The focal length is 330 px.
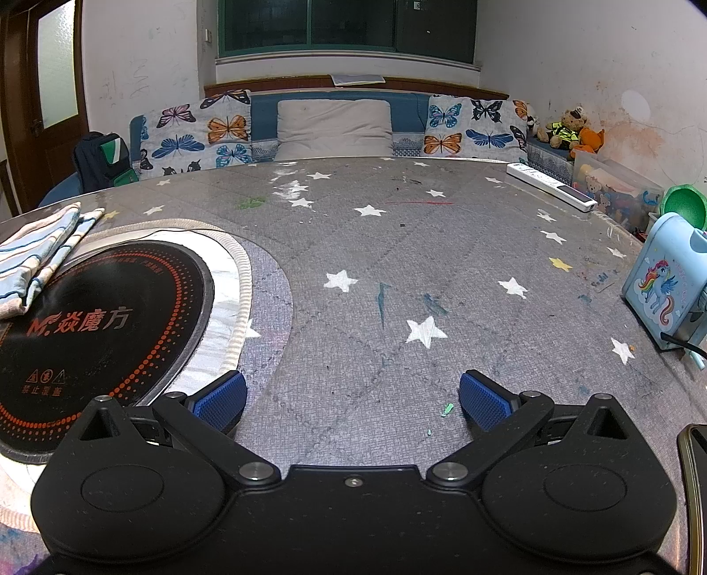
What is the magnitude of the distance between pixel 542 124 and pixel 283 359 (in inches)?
85.81

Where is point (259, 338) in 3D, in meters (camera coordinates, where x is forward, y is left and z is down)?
(0.178, 0.054, 0.023)

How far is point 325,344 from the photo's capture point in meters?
0.17

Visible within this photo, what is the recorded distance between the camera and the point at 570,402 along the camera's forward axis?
0.14m

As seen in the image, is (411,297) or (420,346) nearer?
(420,346)

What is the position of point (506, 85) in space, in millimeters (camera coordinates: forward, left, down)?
(1851, -1089, -1520)

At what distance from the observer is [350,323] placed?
0.618 feet

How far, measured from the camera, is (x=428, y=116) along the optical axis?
1608 mm

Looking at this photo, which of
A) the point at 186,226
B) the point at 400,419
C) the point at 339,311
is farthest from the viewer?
the point at 186,226

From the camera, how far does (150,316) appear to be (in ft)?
0.62

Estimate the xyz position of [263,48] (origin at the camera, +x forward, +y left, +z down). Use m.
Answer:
(1.875, 0.683, -1.829)

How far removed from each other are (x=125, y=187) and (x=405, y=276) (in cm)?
45.5

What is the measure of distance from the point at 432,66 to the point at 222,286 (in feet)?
8.76

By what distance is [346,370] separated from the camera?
16.2cm

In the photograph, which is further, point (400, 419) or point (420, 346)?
point (420, 346)

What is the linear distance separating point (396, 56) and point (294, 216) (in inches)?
96.36

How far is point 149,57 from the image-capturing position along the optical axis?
1239 mm

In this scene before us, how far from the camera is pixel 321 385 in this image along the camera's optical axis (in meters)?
0.15

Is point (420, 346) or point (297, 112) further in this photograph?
point (297, 112)

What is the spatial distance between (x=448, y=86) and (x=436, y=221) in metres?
2.12

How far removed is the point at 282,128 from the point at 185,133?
0.50 metres

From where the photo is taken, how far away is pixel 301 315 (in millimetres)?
193

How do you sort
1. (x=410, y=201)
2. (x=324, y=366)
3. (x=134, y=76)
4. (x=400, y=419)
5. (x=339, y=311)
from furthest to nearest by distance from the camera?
(x=134, y=76) → (x=410, y=201) → (x=339, y=311) → (x=324, y=366) → (x=400, y=419)
